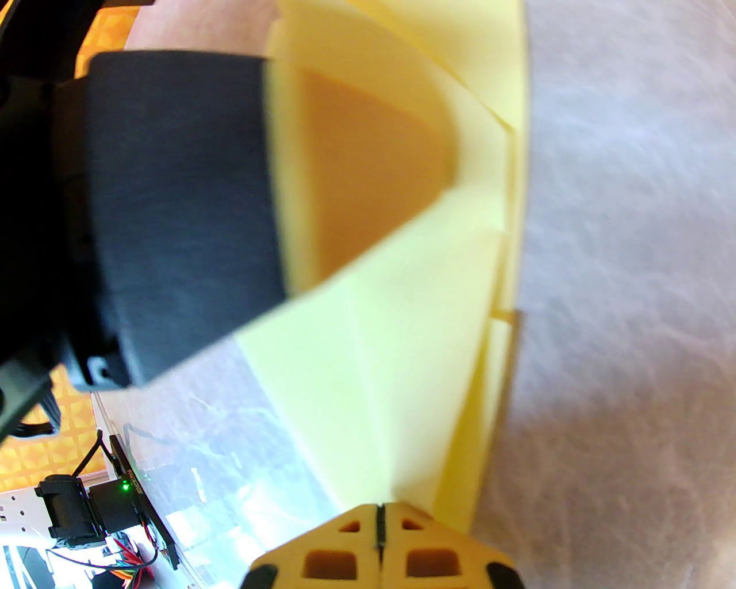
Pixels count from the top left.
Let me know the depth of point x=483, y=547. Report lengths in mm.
approx. 67 mm
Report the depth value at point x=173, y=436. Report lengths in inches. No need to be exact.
approx. 8 in
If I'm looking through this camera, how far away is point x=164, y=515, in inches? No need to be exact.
approx. 11 in
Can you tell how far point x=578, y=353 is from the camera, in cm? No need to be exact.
approx. 6 cm
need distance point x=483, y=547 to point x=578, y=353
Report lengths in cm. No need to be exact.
approx. 4 cm
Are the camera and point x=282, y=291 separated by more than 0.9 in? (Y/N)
Y
